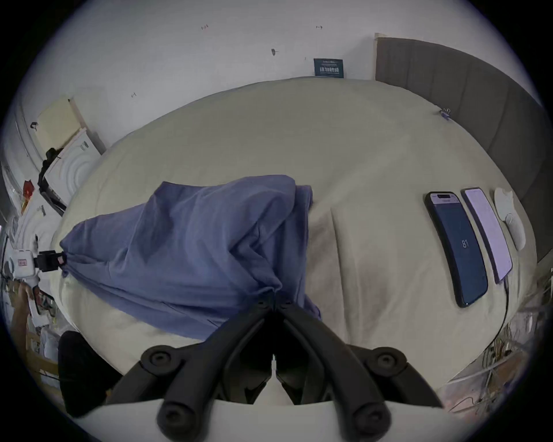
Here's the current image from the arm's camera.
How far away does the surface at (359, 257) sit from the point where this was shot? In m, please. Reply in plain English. 0.134 meters, roughly.
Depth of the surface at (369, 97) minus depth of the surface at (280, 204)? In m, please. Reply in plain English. It's 0.204 meters farther away.
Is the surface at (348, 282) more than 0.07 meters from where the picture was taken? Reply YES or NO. YES.
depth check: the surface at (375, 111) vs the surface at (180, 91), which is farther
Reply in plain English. Farther: the surface at (180, 91)
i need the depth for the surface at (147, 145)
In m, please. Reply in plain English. Depth: 0.396 meters.
